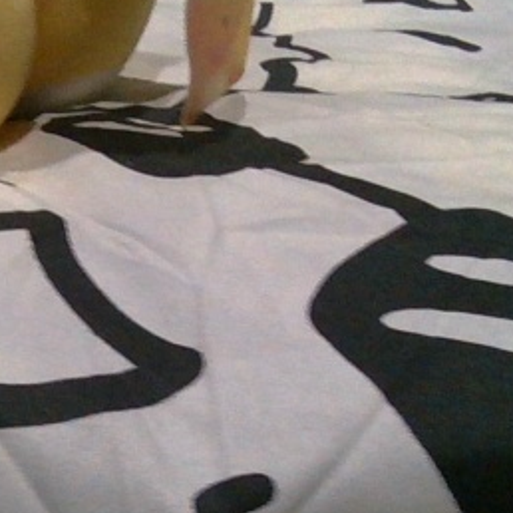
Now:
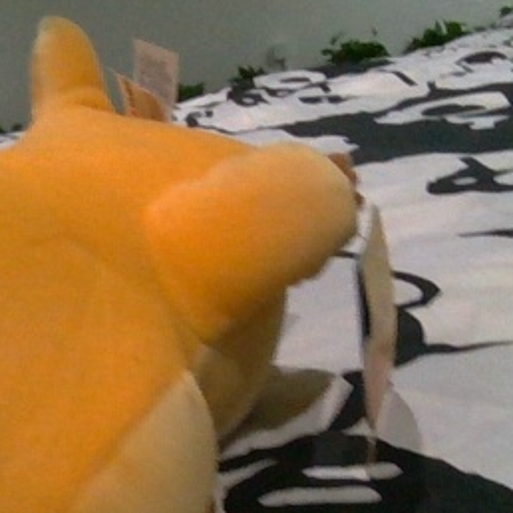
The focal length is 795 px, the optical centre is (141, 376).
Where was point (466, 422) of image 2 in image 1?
[289, 114]
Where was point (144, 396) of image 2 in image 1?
out of view
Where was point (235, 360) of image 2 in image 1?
out of view
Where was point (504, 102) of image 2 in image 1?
out of view
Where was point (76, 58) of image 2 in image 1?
out of view
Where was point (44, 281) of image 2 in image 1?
out of view
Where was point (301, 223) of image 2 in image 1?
out of view
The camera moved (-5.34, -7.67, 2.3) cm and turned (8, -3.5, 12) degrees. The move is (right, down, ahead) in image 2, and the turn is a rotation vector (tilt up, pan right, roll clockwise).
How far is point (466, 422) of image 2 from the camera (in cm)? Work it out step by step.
Match in image 1: (289, 114)
Lens distortion: small
With the camera's turn undone = (289, 114) rotated by (-8, 3.5, -12) degrees = (288, 201)
Parallax in y = 201 - 422 = -221 px
Pixels from centre = 201 - 376 = -175 px
Depth = (focal length * move down - pixels from centre * move ahead) / parallax = (795 * (-7.67) - (-175) * 2.3) / (-221) = (-6097.65 - (-402.5)) / (-221) = -5695.15 / (-221) = 25.8 cm
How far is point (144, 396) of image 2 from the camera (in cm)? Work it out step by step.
Match in image 1: out of view, so can't triangulate
Depth by eye: about 17.9 cm
